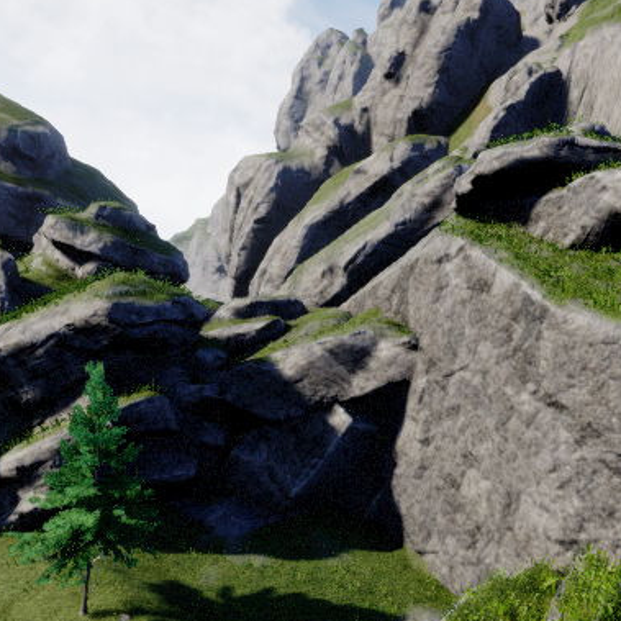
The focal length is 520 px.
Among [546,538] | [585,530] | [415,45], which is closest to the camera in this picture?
[585,530]

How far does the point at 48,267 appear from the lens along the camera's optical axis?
36.8m

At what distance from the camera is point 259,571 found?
26089 millimetres

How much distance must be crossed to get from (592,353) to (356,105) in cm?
5940

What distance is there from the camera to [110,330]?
26837 millimetres

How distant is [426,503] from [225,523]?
11.9 metres

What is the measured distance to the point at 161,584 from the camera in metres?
24.4

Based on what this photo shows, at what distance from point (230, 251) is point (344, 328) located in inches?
1685

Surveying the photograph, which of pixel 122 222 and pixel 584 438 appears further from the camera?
pixel 122 222

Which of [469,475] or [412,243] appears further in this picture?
[412,243]

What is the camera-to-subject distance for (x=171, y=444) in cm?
2953

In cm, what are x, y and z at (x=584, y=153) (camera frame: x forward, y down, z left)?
(2658, -817, -1437)

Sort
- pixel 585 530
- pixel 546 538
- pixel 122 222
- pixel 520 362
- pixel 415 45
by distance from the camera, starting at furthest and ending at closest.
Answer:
pixel 415 45, pixel 122 222, pixel 520 362, pixel 546 538, pixel 585 530

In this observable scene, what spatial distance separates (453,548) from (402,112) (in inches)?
2143

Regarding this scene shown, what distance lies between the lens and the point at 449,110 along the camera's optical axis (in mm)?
65978

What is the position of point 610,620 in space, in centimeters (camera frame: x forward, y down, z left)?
(1049, 697, -676)

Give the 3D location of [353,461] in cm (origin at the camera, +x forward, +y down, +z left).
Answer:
(3226, 956, -282)

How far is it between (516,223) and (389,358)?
1044 centimetres

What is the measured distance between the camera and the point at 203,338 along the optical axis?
1229 inches

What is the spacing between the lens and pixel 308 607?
23501 mm

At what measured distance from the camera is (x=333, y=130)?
69814 mm

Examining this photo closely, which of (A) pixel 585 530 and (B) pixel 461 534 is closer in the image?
(A) pixel 585 530

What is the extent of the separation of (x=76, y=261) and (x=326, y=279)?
681 inches
